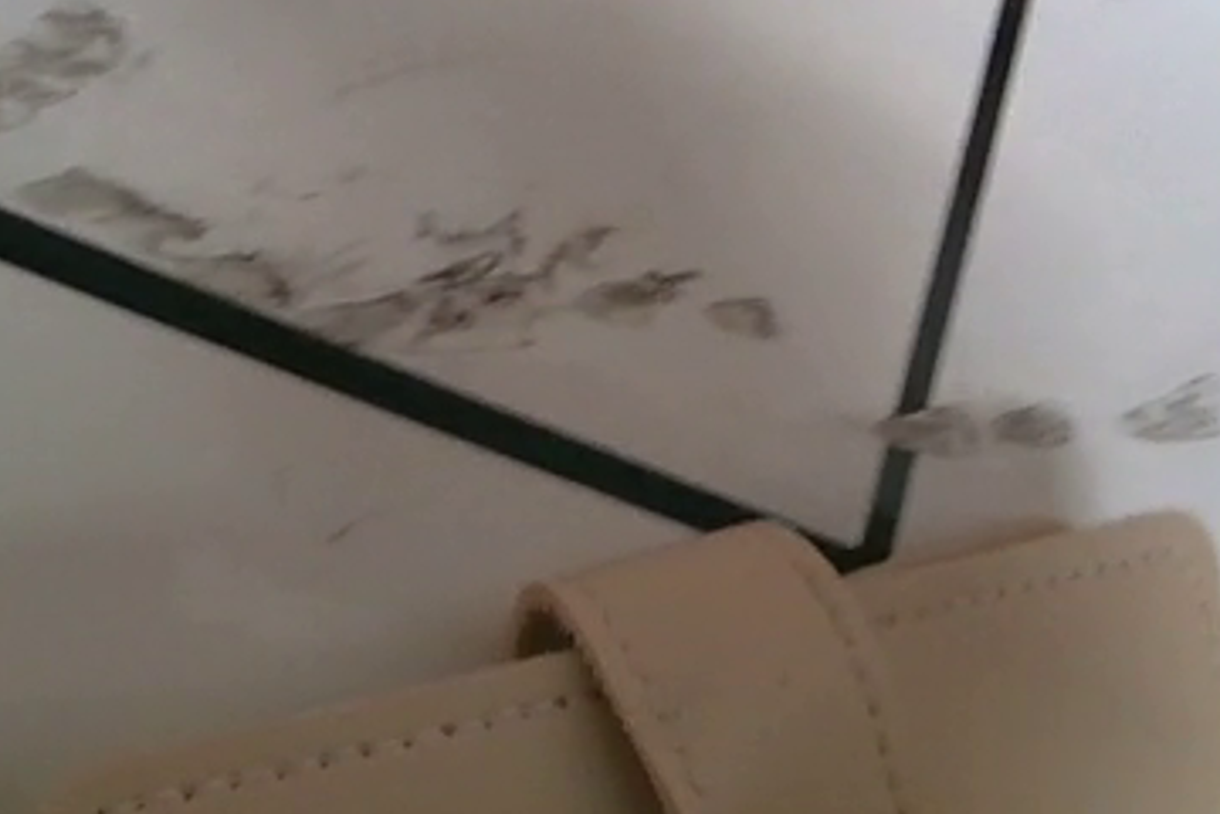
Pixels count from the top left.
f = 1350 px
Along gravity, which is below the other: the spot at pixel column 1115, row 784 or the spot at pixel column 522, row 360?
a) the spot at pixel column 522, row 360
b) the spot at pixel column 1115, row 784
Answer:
a)
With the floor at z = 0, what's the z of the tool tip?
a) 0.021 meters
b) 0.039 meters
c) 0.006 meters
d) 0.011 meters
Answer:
a)
